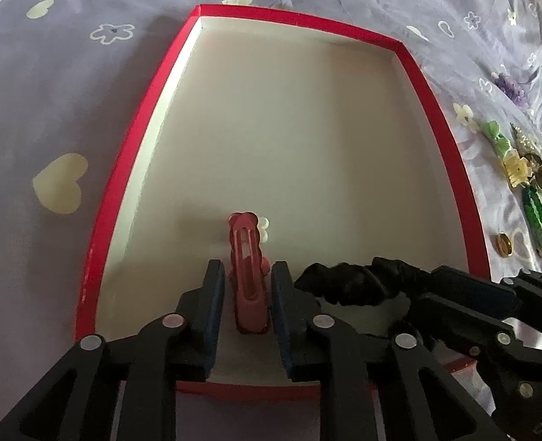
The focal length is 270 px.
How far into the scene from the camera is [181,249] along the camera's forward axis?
134 millimetres

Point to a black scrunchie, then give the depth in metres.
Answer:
(349, 286), 0.119 metres

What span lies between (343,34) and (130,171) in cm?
23.7

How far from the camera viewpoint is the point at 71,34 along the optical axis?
161 mm

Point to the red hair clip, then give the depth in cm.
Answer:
(247, 272), 12.3 cm

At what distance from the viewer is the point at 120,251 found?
123 mm

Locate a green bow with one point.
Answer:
(498,136)

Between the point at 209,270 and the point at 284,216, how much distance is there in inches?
2.26

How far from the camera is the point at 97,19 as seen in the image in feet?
0.57

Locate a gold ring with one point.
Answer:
(506, 243)

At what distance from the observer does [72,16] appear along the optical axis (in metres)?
0.17

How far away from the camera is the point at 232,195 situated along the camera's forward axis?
152 millimetres

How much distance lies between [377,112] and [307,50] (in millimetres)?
88

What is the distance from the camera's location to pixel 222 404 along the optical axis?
0.334 feet

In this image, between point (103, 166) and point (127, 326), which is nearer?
point (127, 326)

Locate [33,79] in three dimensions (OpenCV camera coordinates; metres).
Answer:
(-0.192, -0.112, 0.138)

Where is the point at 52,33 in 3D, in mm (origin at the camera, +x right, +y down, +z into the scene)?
(-210, -180, 156)

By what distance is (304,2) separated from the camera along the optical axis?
0.25 metres

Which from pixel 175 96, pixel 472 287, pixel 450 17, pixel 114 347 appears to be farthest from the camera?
pixel 450 17

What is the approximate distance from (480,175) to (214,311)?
0.26 m

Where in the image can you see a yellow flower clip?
(520, 172)

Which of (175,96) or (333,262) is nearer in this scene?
(333,262)

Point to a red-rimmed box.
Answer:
[451, 156]
